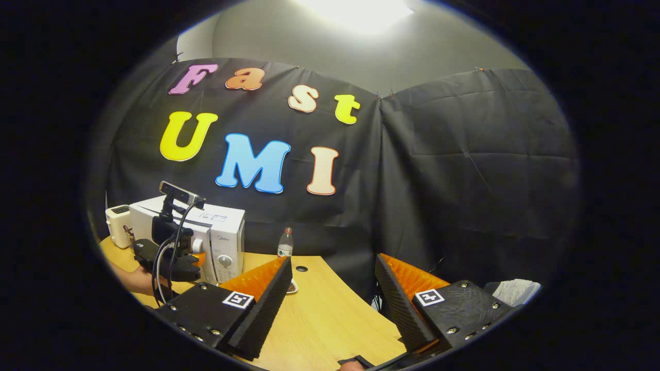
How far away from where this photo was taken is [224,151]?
0.676m

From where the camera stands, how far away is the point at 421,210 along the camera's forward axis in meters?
0.755

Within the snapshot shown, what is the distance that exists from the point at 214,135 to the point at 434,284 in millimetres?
960

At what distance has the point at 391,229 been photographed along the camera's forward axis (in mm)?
855

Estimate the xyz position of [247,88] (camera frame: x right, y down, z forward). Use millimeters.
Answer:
(-499, -666, 701)

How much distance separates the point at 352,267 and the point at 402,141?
93.0 cm

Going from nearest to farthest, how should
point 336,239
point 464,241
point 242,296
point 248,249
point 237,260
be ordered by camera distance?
point 242,296 → point 237,260 → point 464,241 → point 248,249 → point 336,239

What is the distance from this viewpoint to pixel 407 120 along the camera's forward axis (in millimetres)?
856

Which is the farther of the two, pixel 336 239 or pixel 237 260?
pixel 336 239

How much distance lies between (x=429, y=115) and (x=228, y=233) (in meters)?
1.072

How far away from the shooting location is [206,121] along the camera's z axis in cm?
61.0

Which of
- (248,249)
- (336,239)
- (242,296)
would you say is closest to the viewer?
(242,296)

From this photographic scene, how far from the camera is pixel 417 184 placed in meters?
0.776

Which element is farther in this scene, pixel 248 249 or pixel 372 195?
pixel 372 195

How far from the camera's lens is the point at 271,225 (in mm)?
785

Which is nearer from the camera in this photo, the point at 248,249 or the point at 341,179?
the point at 248,249

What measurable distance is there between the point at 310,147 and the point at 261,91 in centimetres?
50.0

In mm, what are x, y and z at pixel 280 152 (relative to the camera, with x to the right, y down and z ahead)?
(-272, -217, 811)

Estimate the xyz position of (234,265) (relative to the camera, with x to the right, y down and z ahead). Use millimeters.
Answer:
(-300, 266, 389)

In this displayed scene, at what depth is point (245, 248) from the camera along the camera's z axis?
2.347 feet

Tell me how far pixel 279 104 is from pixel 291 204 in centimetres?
65.3

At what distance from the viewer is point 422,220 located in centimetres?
74.5

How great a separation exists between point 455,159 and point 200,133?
124.8 centimetres
